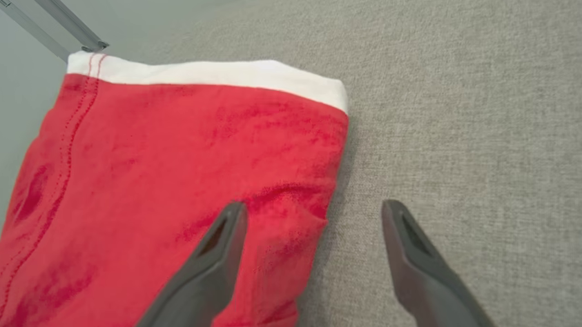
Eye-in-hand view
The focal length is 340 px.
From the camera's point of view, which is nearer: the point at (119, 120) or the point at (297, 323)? The point at (297, 323).
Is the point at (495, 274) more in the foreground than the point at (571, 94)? Yes.
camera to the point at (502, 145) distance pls ~13.4 centimetres.
